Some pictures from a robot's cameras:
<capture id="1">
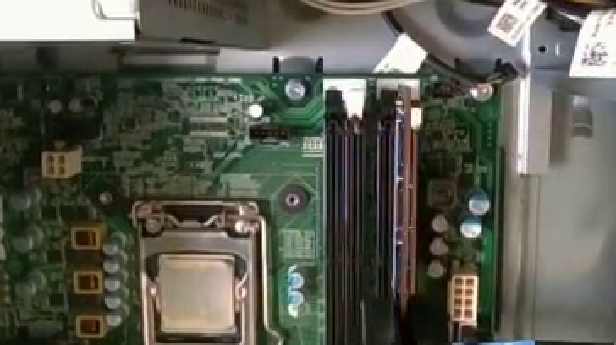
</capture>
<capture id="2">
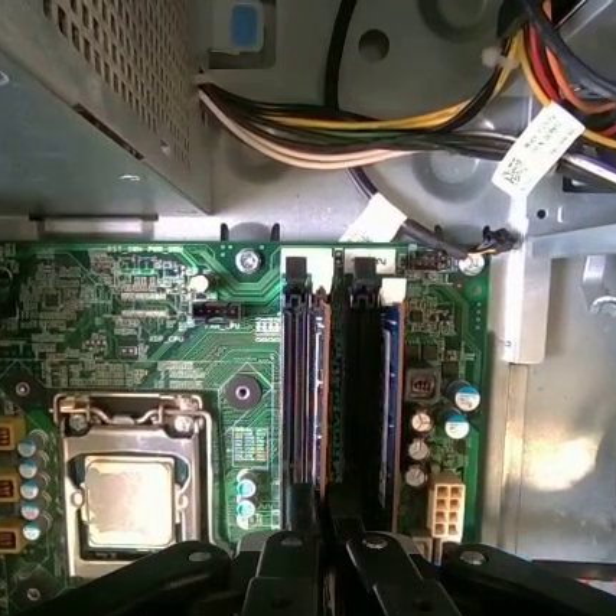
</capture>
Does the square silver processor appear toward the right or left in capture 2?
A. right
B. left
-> B. left
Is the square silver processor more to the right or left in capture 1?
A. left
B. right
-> A. left
